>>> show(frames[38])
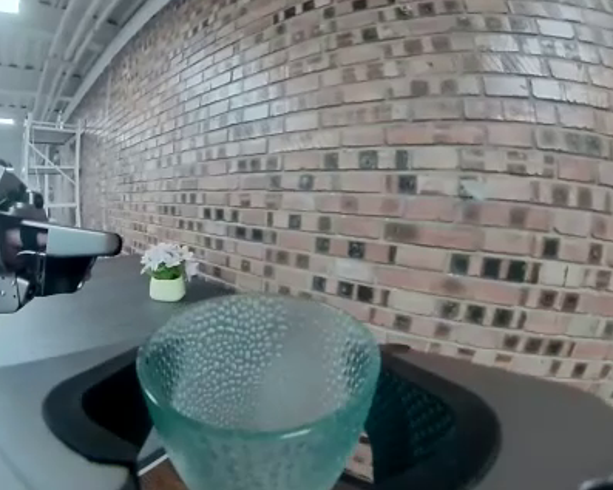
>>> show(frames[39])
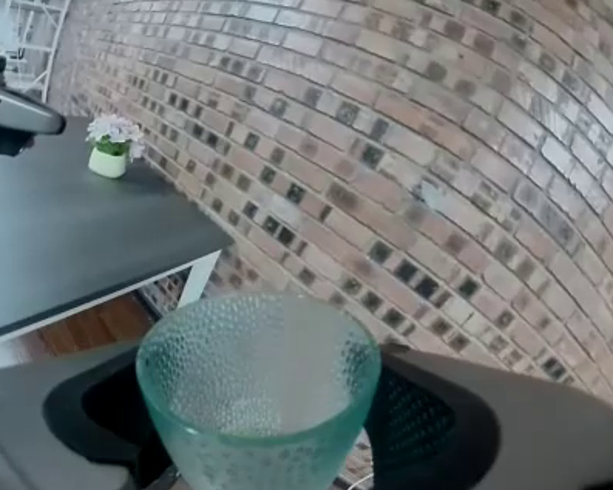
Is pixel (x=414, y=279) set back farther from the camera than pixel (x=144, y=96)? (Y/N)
N

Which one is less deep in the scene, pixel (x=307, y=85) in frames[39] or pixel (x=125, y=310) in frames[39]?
pixel (x=307, y=85) in frames[39]

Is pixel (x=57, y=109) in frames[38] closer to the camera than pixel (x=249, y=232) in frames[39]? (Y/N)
N

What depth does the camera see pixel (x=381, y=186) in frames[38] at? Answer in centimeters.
58.2 cm

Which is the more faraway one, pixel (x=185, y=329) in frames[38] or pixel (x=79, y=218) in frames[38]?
pixel (x=79, y=218) in frames[38]

